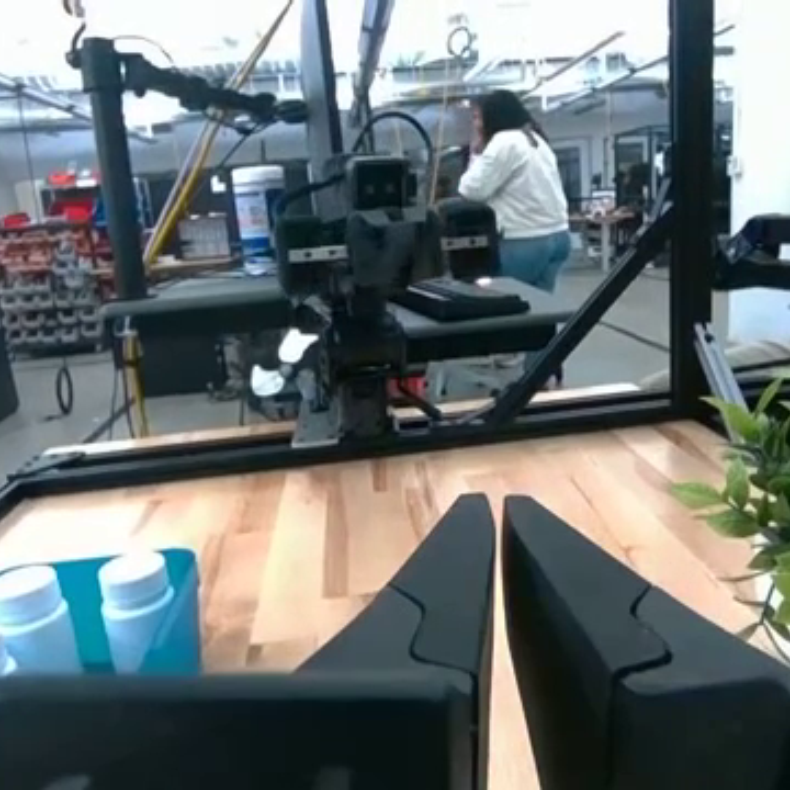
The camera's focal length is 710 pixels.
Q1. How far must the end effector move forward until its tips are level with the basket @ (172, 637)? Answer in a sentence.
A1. In the gripper's forward direction, the gap from the tips to the basket @ (172, 637) measures 22.9 cm.

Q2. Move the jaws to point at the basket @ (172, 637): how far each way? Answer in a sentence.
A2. The lateral and vertical move bringing the gripper in line with the basket @ (172, 637) is 15.6 cm left and 20.2 cm down.

